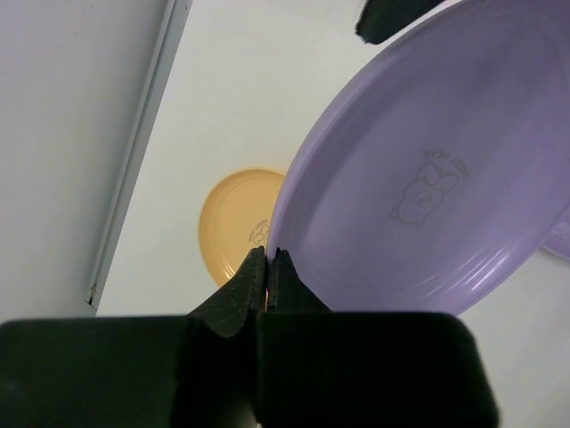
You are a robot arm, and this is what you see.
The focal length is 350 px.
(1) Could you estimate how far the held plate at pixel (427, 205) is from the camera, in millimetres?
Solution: Around 182 millimetres
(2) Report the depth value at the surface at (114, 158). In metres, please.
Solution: Around 0.585 metres
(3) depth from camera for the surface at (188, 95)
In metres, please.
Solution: Around 0.500 metres
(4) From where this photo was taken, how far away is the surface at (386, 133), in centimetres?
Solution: Around 14.3 centimetres
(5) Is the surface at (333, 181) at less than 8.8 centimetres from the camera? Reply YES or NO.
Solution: NO
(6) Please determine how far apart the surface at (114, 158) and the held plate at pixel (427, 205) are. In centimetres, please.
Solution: Around 55.1 centimetres
